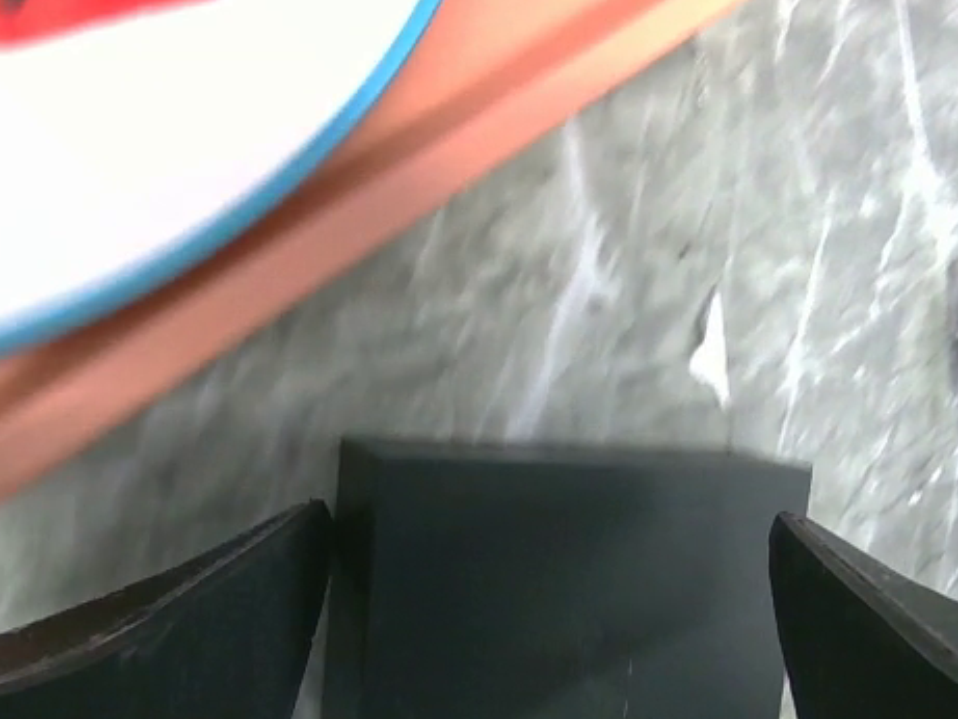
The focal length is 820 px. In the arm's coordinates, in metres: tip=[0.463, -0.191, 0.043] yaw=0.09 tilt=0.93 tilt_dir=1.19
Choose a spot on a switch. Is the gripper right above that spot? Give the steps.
Switch: pixel (564, 699)
Where the gripper would land: (546, 527)
Offset right in the image ≈ 0.004 m
Offset up in the image ≈ -0.033 m
Image right, in the arm's axes = (cos(yaw), sin(yaw)) = (cos(0.09), sin(0.09)) = (0.996, 0.090)
Image up, in the arm's axes = (-sin(yaw), cos(yaw)) = (-0.090, 0.996)
Move = offset right * image right + offset up * image up = 0.004 * (0.996, 0.090) + (-0.033) * (-0.090, 0.996) = (0.007, -0.033) m
Target = tip + move = (0.463, -0.191) + (0.007, -0.033) = (0.470, -0.224) m
Length of the move = sqrt(0.007^2 + (-0.033)^2) = 0.034 m
Lined up (within 0.02 m)? 0.034 >= 0.02, so no
